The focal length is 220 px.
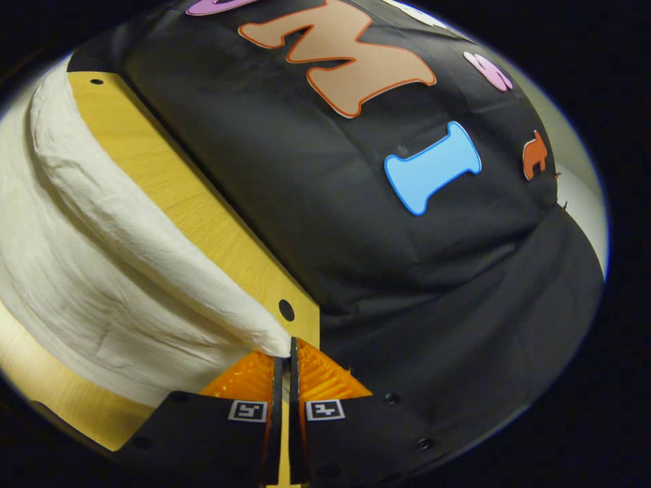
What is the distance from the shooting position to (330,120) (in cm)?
34.8

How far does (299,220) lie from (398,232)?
22.5 centimetres

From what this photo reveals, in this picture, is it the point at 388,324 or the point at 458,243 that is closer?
the point at 458,243

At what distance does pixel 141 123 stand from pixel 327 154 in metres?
0.414

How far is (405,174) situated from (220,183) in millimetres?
395

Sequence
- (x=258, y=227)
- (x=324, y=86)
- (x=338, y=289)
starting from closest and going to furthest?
(x=324, y=86) < (x=258, y=227) < (x=338, y=289)

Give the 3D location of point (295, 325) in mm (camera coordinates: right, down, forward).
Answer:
(-60, 202, 439)

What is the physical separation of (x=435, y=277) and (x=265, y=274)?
1.663 feet

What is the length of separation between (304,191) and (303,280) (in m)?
0.269

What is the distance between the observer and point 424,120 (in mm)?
352

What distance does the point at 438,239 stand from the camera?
0.521m

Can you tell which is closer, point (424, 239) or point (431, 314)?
point (424, 239)

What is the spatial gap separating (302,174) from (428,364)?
72.8 cm

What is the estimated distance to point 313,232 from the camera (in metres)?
0.468

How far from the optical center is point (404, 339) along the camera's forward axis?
2.125 feet

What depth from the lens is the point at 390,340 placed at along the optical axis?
66.7 cm

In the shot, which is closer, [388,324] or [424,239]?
[424,239]

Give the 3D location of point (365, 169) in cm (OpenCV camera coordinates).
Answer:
(8.4, -16.5, 40.3)

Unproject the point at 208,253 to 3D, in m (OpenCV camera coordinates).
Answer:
(-0.188, 0.018, 0.314)

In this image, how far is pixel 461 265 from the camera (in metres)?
0.610

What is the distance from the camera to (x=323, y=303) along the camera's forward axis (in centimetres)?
61.6

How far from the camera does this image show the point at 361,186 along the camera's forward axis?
0.419 m

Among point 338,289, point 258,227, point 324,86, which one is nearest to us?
point 324,86
